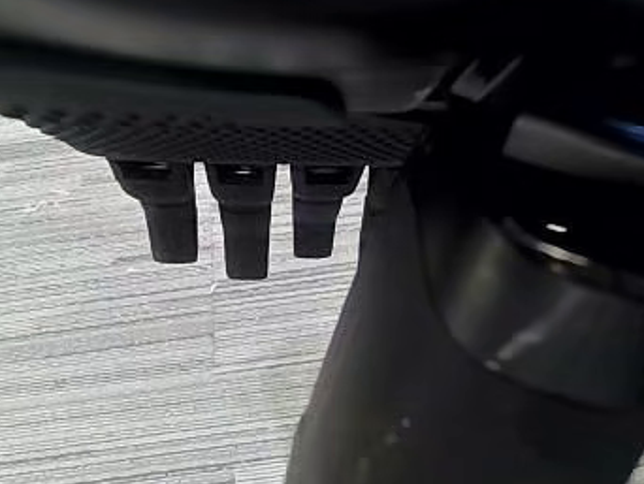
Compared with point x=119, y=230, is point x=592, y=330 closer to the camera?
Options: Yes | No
Yes
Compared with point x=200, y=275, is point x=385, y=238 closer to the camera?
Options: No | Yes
Yes
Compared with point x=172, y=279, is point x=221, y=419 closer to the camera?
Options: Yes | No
Yes
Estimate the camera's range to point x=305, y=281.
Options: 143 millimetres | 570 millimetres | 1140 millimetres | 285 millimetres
570 millimetres
